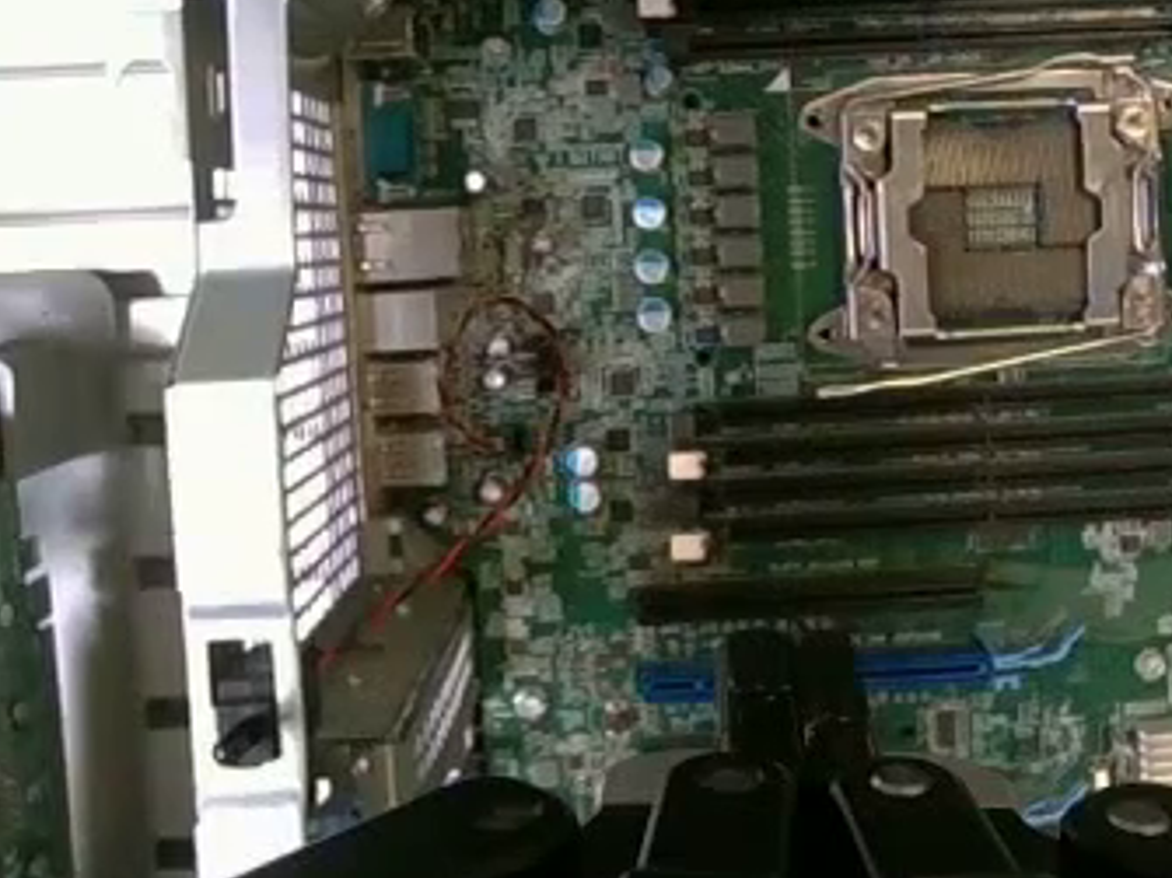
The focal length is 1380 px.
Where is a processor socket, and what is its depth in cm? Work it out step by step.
Pixel: (1002, 194)
Opposite edges: (844, 221), (1158, 202)
Apparent size = sqrt((1158 - 844)^2 + (221 - 202)^2) = 315 px
Real size: about 8.2 cm
Distance from the camera = focal length * real size / apparent size = 1380 * 8.2 / 315 = 35.9 cm
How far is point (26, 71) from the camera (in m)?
0.372
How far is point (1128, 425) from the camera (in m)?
0.359
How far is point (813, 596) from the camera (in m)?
0.358
